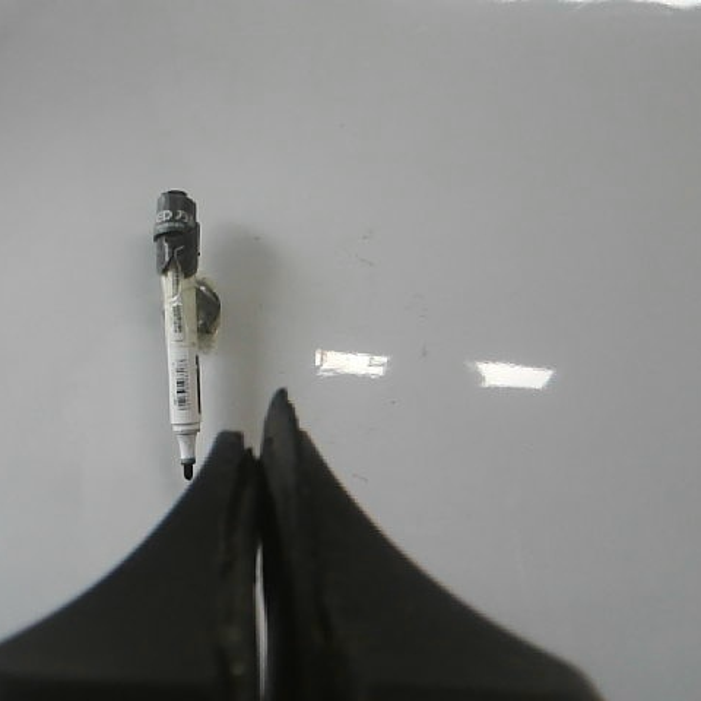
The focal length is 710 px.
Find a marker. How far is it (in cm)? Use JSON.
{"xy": [174, 225], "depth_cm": 33.6}
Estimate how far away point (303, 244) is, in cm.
36.7
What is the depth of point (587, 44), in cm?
38.0
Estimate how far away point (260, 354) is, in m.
0.36
